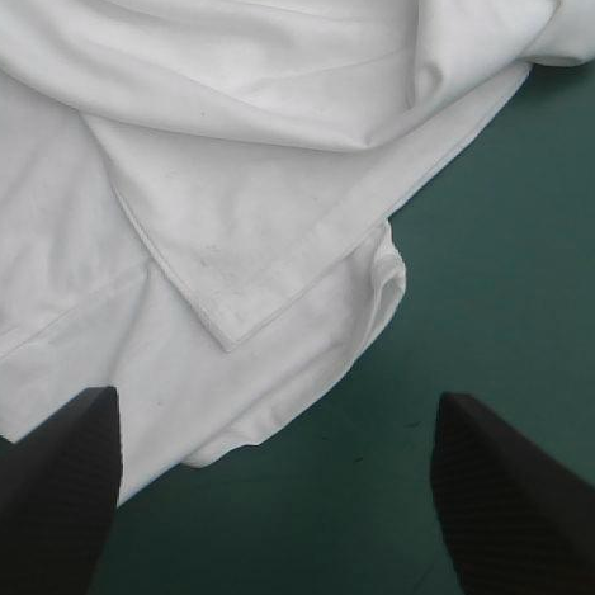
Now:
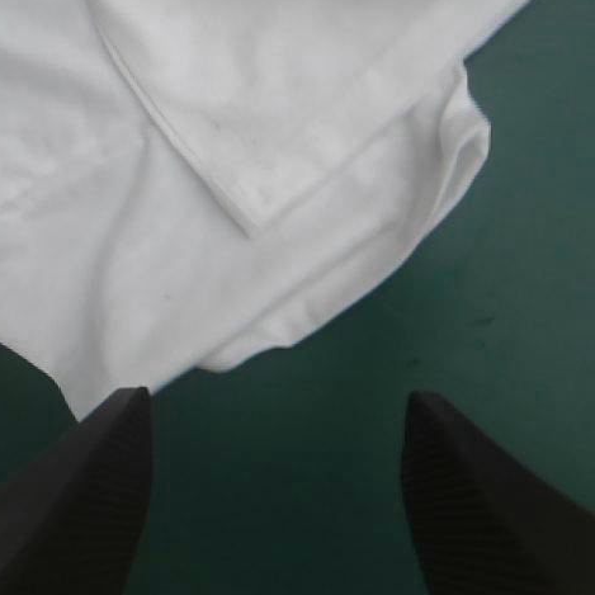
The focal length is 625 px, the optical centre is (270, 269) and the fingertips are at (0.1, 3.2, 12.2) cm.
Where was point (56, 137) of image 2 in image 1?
[78, 277]
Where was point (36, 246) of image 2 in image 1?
[58, 366]
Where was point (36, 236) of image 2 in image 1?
[59, 358]
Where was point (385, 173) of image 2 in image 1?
[333, 302]
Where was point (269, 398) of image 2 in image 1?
[241, 490]
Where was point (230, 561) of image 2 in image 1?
out of view
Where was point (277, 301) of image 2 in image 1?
[247, 405]
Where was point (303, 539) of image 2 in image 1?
out of view
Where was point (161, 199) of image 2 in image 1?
[157, 322]
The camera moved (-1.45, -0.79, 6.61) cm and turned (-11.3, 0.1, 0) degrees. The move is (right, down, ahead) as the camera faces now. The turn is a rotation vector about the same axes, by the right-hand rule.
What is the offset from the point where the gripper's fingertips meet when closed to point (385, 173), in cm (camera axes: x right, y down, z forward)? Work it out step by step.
Match in image 1: (333, 302)
Lens distortion: small
With the camera's turn undone = (333, 302) rotated by (11.3, -0.1, 0) degrees = (332, 178)
Parallax in x = 332 - 385 = -53 px
Pixels from centre = 332 - 270 = 62 px
Depth = (focal length × move right - pixels from centre × move ahead) / parallax = (625 × (-1.45) - 62 × 6.61) / (-53) = (-906.25 - 409.82) / (-53) = -1316.07 / (-53) = 24.8 cm
Right of the camera = (x - centre x) × depth / focal length = (385 - 270) × 24.8 / 625 = 4.6 cm
Down from the camera = (y - centre y) × depth / focal length = (173 - 269) × 24.8 / 625 = -3.8 cm
Offset = (right, down, depth) - fingertips = (4.6, -3.8, 24.8) - (0.1, 3.2, 12.2) = (4.5, -7.0, 12.6) cm
If I closed now, would that point be between the fingertips? no
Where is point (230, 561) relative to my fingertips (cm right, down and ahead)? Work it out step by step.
Match in image 1: out of view, so can't triangulate
Estimated depth ≈ 26.9 cm
Right of the camera ≈ -1.7 cm
Down from the camera ≈ 12.4 cm
Offset = (right, down, depth) - fingertips = (-1.7, 12.4, 26.9) - (0.1, 3.2, 12.2) = (-1.8, 9.2, 14.7) cm
If I closed now, would that point be between the fingertips? no
